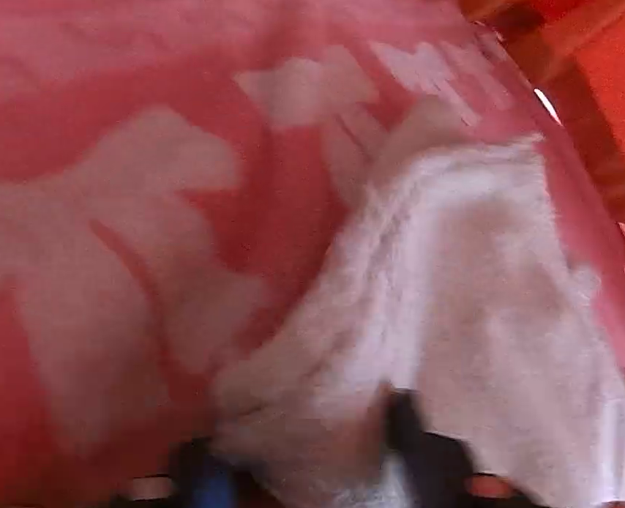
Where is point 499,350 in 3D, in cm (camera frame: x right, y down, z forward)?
(7.6, 3.8, 16.8)

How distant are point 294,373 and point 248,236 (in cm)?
5.0

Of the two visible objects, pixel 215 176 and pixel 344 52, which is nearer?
pixel 215 176

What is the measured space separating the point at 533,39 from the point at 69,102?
20.39 inches

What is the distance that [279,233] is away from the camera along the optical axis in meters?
0.15

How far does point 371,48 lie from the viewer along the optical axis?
244 mm

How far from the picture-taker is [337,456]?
0.10 metres

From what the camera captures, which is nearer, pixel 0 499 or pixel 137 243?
pixel 0 499

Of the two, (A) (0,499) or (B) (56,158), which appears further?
(B) (56,158)

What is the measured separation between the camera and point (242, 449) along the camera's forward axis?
0.10 metres

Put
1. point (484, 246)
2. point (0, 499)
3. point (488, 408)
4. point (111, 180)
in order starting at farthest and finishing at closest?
point (484, 246), point (488, 408), point (111, 180), point (0, 499)

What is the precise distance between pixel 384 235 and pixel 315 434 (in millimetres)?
72

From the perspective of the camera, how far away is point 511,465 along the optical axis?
5.78 inches

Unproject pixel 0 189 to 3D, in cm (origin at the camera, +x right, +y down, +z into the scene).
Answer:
(-8.3, -1.9, 9.9)

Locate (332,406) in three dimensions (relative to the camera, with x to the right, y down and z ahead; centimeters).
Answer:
(0.5, 3.8, 10.9)

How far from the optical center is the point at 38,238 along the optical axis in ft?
0.33

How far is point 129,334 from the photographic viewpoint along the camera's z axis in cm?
10.8

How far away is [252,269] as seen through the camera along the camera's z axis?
0.452 ft

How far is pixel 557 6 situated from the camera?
408 millimetres

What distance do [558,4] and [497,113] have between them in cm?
22.3

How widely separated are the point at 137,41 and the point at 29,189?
2.96 inches

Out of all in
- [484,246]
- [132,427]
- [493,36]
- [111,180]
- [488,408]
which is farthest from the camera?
[493,36]

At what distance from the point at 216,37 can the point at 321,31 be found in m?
0.07
